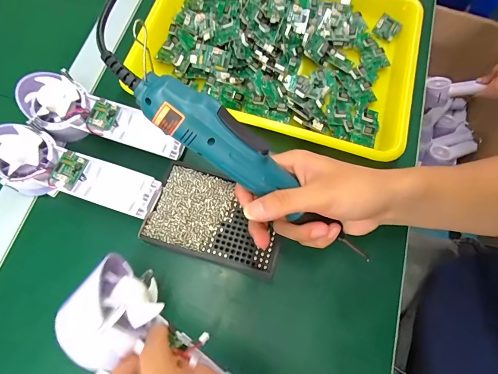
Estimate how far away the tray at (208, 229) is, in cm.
32.5
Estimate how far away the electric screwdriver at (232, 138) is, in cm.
25.2
